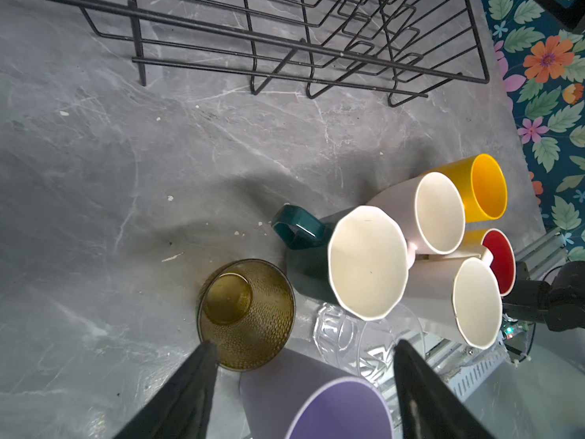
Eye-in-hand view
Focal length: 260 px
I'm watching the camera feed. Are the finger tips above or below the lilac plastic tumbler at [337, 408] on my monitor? In the photo, the finger tips are above the lilac plastic tumbler at [337, 408].
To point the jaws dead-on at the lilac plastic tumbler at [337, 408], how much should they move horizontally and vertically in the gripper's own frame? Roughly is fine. Shift 3 cm to the right and 15 cm down.
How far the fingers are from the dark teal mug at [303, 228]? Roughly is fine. I estimate 11 cm.
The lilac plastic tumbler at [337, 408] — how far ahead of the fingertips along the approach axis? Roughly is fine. It's 6 cm.
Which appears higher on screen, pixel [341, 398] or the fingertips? The fingertips are higher in the photo.
